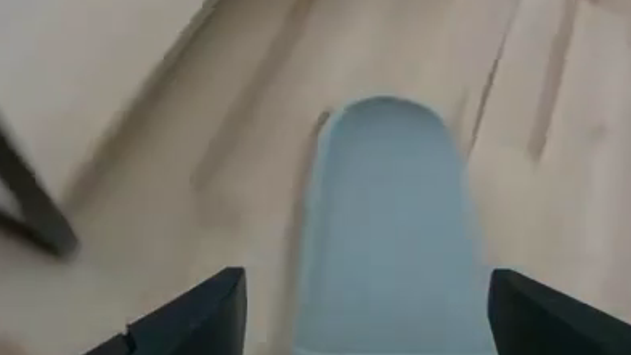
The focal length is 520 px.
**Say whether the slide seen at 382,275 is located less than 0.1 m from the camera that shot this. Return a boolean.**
False

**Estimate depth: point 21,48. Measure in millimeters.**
~220 mm

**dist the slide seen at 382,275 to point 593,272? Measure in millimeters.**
~138 mm

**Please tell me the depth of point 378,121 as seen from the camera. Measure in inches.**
~10.6 in

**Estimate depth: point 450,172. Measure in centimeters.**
~27.1 cm

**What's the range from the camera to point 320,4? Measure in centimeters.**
~32.4 cm

